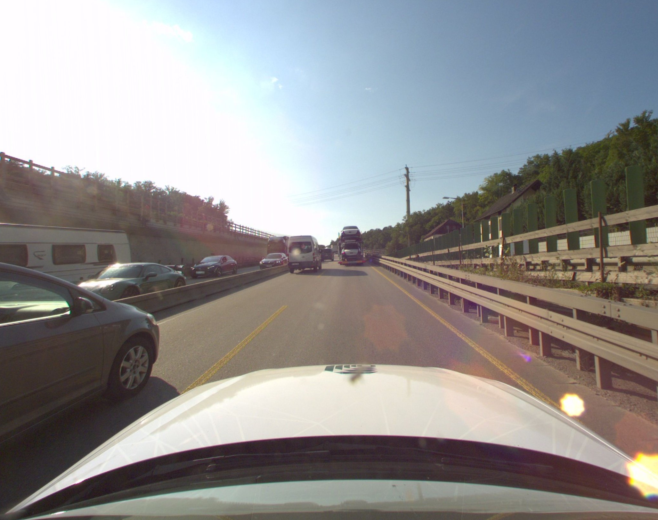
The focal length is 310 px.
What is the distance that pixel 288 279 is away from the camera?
17352 mm

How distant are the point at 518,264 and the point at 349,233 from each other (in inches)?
860

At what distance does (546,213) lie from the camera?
20.4 feet

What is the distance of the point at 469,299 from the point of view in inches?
260

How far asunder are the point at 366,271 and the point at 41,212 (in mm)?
17841

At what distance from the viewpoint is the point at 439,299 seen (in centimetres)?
899

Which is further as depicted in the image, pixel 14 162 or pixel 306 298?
pixel 14 162

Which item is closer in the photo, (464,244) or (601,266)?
(601,266)

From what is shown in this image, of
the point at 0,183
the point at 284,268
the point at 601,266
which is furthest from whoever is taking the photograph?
the point at 284,268

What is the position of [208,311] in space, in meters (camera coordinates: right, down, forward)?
(-3.11, 1.31, 8.32)

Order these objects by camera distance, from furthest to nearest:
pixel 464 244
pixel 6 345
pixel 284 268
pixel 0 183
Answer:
pixel 284 268, pixel 0 183, pixel 464 244, pixel 6 345

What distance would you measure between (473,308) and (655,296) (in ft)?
13.2

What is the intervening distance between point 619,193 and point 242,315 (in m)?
15.4

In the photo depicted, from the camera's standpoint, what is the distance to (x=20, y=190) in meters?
15.3

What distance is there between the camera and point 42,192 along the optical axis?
16285 millimetres

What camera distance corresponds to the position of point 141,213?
2352cm

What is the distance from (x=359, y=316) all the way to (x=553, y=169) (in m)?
27.3

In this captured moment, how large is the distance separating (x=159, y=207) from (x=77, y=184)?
7652mm

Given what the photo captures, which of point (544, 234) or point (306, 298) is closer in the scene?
point (544, 234)

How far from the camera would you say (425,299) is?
894 centimetres

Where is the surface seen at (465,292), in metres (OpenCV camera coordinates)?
(3.11, 0.72, 6.93)

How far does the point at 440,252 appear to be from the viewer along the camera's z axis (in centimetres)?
1251

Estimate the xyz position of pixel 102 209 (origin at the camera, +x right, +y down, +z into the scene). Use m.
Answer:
(-14.07, -3.11, 20.07)
